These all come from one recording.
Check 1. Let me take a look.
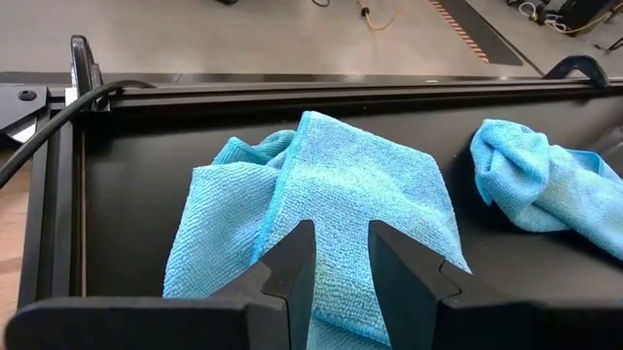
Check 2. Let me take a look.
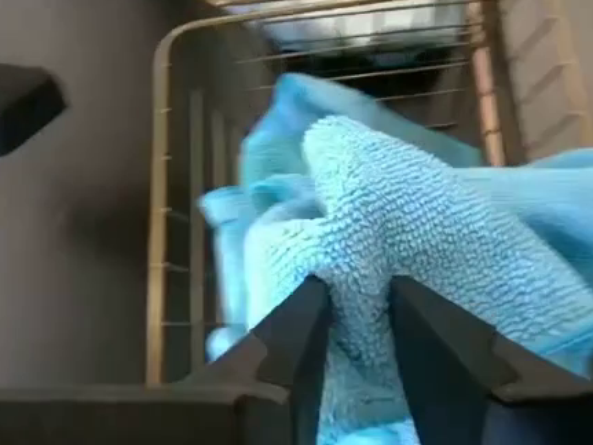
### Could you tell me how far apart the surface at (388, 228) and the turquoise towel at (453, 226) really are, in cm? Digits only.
1.7

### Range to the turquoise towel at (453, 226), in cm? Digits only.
11.2

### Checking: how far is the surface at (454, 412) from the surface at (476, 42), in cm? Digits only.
34.4

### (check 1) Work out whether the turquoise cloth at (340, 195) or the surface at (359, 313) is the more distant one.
turquoise cloth at (340, 195)

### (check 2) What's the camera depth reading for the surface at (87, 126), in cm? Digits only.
39.4

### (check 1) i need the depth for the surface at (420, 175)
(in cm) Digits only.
23.0

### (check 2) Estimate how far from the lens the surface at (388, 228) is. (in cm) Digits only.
11.0

